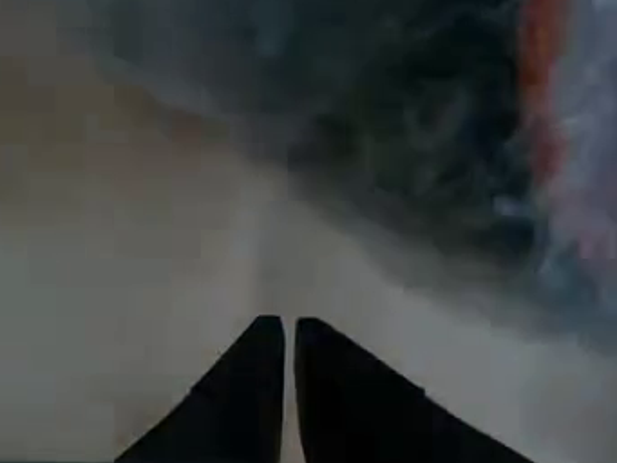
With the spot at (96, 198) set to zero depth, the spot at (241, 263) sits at 3.2 cm.
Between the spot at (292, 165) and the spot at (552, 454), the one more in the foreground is the spot at (292, 165).
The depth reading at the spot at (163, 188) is 15.6 cm.
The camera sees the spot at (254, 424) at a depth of 6.4 cm.
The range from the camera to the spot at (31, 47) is 12.6 cm.
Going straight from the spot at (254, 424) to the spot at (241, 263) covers 11.5 cm.
